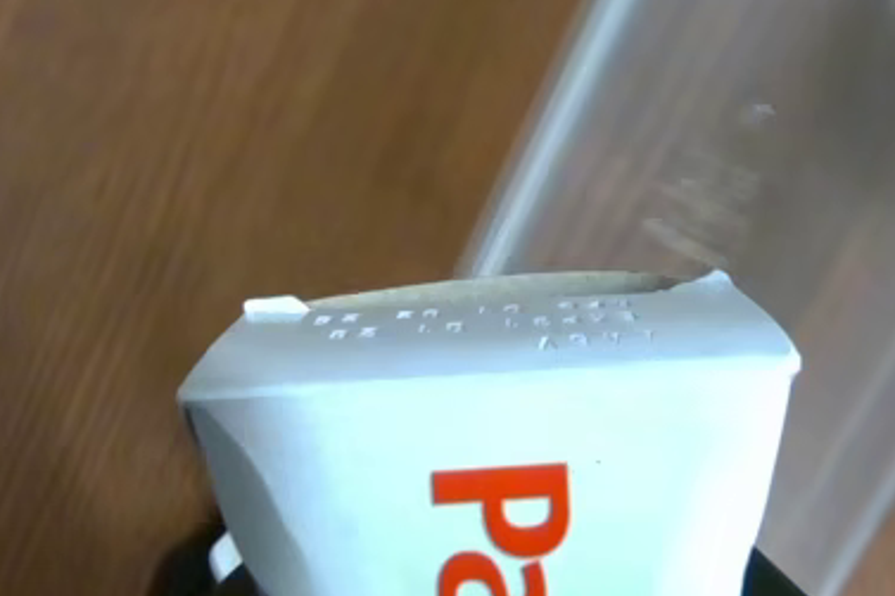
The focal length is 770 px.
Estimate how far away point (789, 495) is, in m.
0.311
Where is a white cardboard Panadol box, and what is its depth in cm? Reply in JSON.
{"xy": [492, 442], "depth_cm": 6.4}
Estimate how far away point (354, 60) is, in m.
0.305
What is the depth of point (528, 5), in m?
0.298
